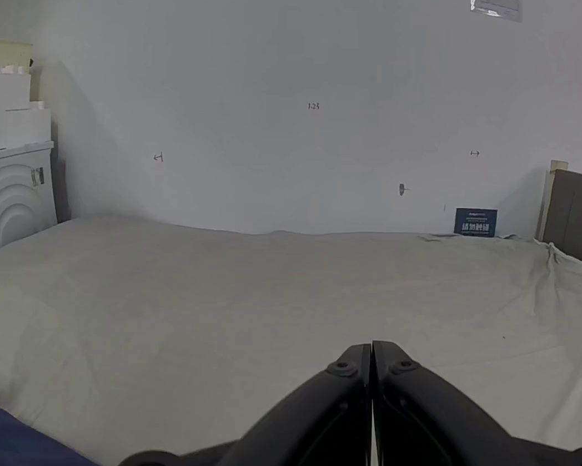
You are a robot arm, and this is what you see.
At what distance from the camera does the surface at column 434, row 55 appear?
around 91.2 cm
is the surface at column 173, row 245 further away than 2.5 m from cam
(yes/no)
no
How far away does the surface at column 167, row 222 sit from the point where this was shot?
around 130.8 cm
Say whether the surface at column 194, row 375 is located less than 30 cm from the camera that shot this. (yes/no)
no
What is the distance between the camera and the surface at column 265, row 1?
around 97.0 cm
